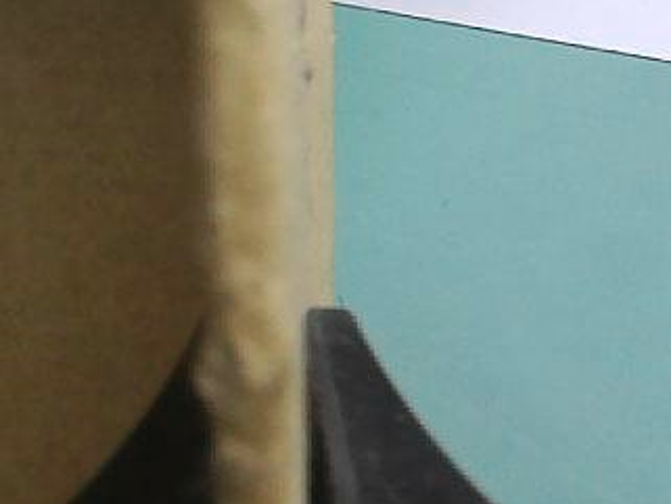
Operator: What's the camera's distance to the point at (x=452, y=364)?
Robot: The camera is 563 millimeters from the point at (x=452, y=364).
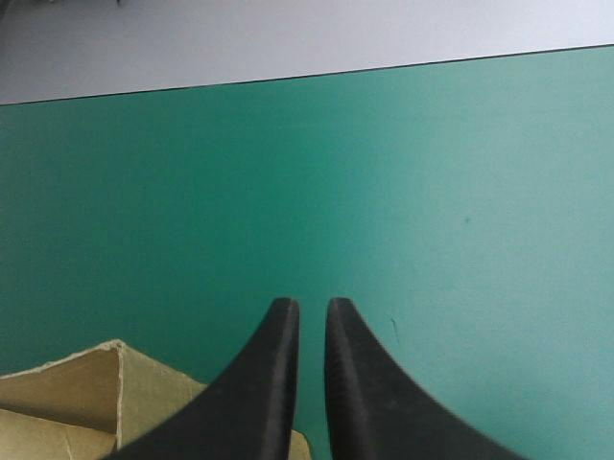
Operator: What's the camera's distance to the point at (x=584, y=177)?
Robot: The camera is 321 millimeters from the point at (x=584, y=177).
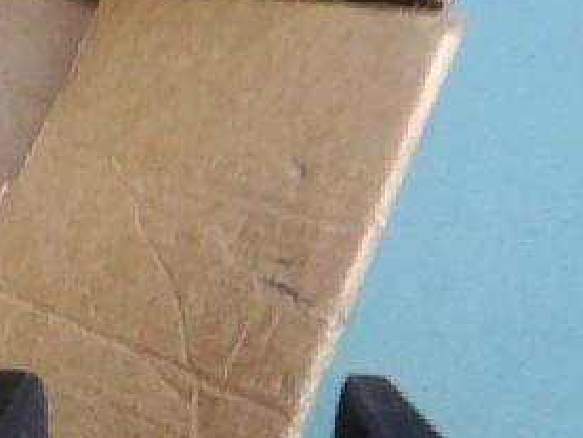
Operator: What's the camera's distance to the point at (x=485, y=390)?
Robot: The camera is 306 millimeters from the point at (x=485, y=390).
